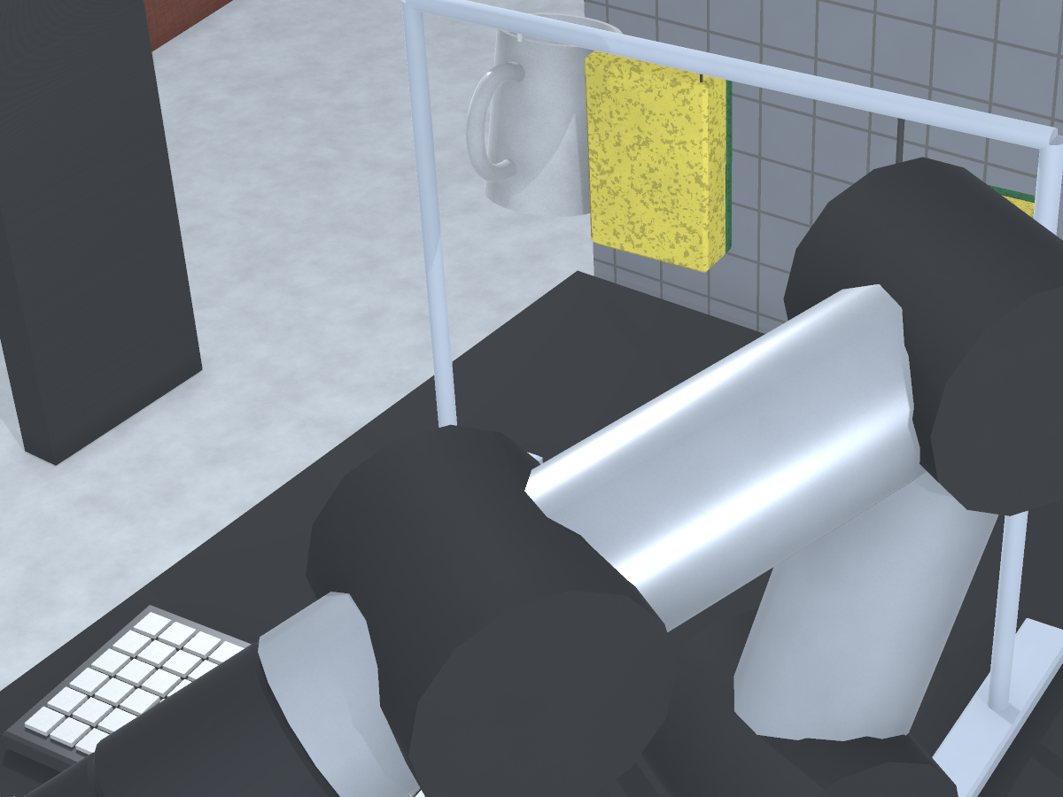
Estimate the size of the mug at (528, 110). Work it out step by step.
Physical span ≈ 9.7 cm
Edges: (526, 213), (531, 37)
Span in pixels = √((531 − 526)² + (213 − 37)²) = 176 px
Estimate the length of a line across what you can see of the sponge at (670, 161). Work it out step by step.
Physical span ≈ 7.8 cm
Edges: (588, 161), (731, 162)
Span in pixels = √((731 − 588)² + (162 − 161)²) = 143 px
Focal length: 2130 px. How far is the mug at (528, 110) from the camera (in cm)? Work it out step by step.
Depth = focal length × physical span / span in pixels = 2130 × 9.7 / 176 = 117.4 cm
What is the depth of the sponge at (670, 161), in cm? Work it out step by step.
Depth = focal length × physical span / span in pixels = 2130 × 7.8 / 143 = 116.2 cm
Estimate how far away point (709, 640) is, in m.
0.894
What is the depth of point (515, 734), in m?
0.702
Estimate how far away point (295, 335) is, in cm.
324.0
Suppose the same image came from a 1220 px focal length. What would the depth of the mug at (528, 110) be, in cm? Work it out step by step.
Depth = focal length × physical span / span in pixels = 1220 × 9.7 / 176 = 67.2 cm
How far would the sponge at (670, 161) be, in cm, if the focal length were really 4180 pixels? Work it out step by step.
Depth = focal length × physical span / span in pixels = 4180 × 7.8 / 143 = 228.0 cm
